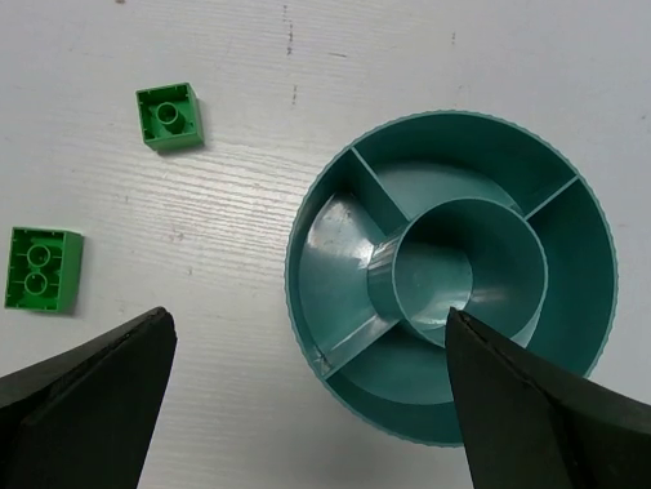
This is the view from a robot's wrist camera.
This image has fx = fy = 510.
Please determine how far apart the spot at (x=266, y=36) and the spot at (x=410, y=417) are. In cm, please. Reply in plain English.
Straight line: 24.7 centimeters.
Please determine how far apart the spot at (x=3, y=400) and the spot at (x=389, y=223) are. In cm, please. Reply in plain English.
Straight line: 19.5 centimeters.
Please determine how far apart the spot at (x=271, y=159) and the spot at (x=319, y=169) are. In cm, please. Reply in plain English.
Straight line: 3.1 centimeters.
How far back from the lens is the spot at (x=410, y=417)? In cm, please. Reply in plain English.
Close to 24.3 centimeters.
